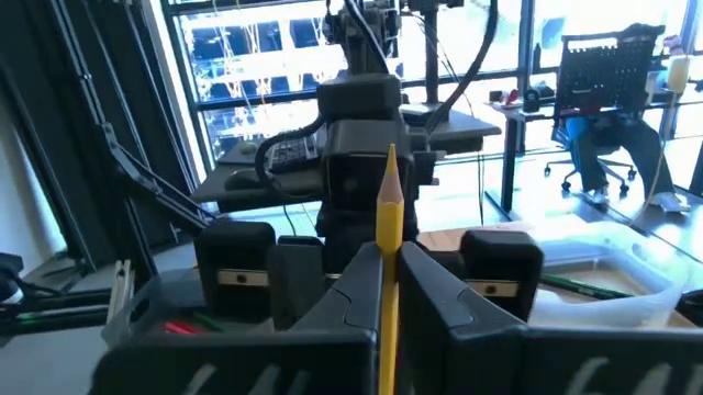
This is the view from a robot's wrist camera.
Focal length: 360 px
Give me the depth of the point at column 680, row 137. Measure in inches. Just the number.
125
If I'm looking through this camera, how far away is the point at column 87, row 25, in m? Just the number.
2.49
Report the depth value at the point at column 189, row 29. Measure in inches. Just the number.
127
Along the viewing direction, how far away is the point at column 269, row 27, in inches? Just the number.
126
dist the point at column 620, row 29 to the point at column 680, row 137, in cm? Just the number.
207
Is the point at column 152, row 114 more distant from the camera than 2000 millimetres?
yes
